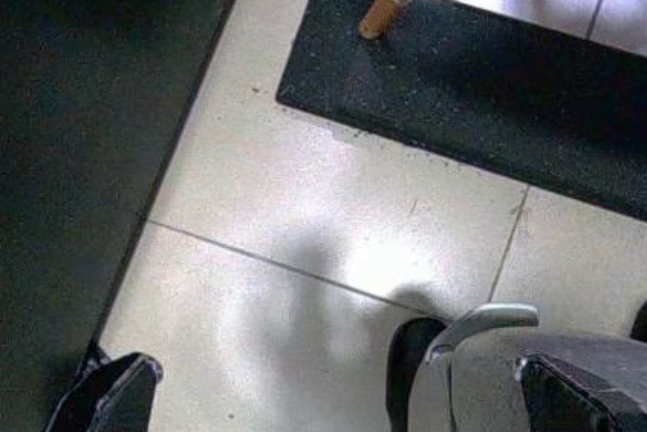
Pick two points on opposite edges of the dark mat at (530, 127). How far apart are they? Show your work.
Actual size: about 13.6 cm
Opposite edges: (514, 178), (561, 34)
Size in the image = sqrt((561 - 514)^2 + (178 - 34)^2) = 151 px
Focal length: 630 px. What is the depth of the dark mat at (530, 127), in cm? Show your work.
Distance from the camera = focal length * actual size / size in the image = 630 * 13.6 / 151 = 56.7 cm
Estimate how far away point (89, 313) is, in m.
0.58
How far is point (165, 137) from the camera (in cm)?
59.4
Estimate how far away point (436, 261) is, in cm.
60.4
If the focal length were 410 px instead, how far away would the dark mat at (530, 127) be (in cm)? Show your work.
Distance from the camera = focal length * actual size / size in the image = 410 * 13.6 / 151 = 36.9 cm
